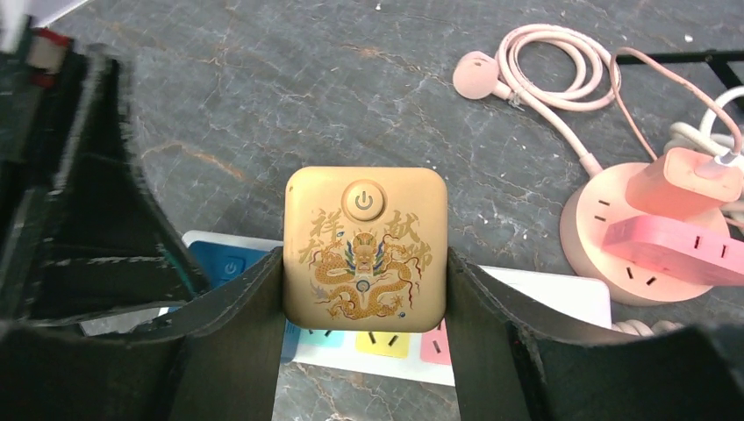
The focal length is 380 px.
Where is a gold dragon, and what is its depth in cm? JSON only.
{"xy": [368, 263], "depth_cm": 12.6}
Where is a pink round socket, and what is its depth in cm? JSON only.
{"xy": [476, 70], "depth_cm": 30.9}
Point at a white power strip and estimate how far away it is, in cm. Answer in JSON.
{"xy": [577, 296], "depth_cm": 24.4}
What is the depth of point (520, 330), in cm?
7.3
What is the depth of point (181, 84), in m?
0.361
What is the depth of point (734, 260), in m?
0.194
